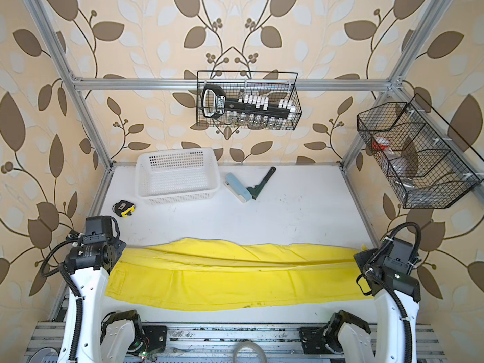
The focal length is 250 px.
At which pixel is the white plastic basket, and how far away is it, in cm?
(186, 176), 118.5 cm
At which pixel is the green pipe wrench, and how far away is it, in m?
(255, 190), 1.112 m
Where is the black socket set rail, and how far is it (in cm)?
(215, 101), 86.0 cm
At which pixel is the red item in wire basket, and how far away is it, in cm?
(375, 145), 83.7 cm
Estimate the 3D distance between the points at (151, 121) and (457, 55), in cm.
103.2
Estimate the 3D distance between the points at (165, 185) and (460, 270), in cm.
103.8
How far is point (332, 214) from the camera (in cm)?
104.9
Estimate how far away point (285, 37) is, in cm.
82.5
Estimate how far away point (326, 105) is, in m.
1.01
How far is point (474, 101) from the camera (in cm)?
65.5
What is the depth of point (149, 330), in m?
0.77
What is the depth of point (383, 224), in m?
1.01
